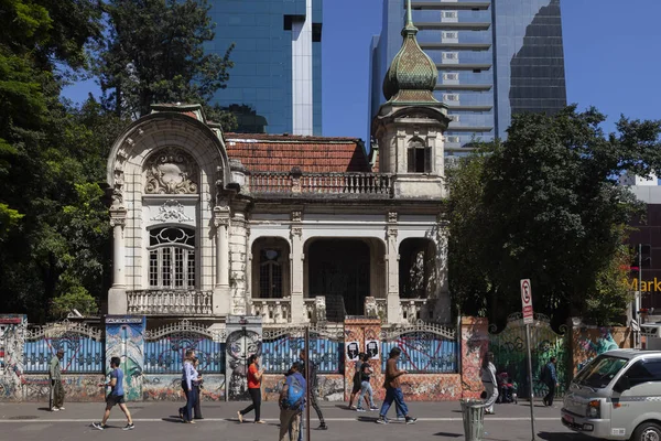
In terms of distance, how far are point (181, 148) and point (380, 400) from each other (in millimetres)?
11397

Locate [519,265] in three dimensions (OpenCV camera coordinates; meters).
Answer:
(5.49, 1.30, 25.09)

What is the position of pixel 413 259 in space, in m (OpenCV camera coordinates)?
(3.34, 1.57, 34.72)

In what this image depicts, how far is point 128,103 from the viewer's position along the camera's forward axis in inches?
1869

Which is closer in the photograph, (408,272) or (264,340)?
(264,340)

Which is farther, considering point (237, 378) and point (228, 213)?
point (228, 213)

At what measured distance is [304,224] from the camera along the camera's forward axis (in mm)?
30922

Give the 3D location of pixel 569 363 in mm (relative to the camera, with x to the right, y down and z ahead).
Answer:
(6669, 3989, 24156)

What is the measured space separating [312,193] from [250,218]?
7.81 feet

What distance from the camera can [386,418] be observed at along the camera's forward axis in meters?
19.4

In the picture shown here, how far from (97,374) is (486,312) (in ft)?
57.4

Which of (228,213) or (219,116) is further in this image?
(219,116)

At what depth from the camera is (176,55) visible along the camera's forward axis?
165 ft

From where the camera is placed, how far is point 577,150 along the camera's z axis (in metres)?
24.9

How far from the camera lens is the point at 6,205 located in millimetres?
23688

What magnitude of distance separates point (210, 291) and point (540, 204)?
1098 centimetres

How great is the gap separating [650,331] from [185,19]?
30218 millimetres

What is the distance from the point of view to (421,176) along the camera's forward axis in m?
31.1

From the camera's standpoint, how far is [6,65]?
78.8 feet

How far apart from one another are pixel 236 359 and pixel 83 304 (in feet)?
51.0

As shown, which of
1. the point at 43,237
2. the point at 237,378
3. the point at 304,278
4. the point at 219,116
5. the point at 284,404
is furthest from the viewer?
the point at 219,116

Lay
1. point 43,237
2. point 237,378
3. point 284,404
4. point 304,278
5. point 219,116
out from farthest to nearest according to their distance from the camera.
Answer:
1. point 219,116
2. point 304,278
3. point 43,237
4. point 237,378
5. point 284,404

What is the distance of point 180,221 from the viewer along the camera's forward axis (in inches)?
1145
